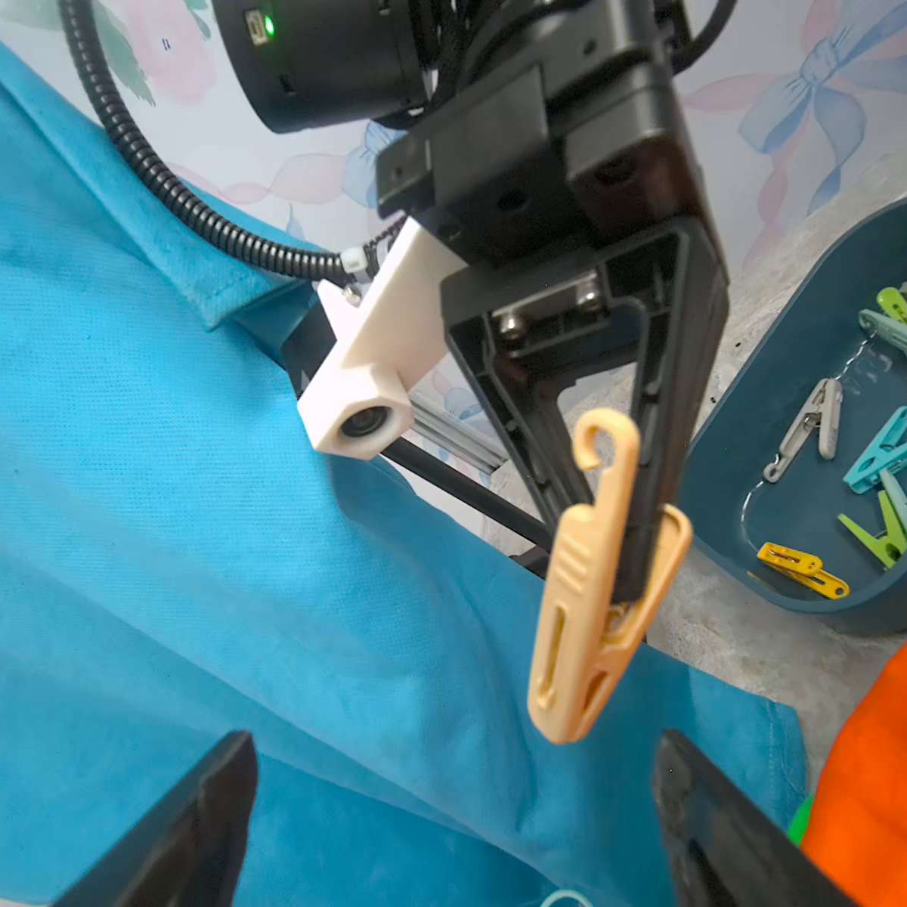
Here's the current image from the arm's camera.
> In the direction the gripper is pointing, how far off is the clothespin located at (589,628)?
19 millimeters
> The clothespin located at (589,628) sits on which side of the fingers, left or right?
right
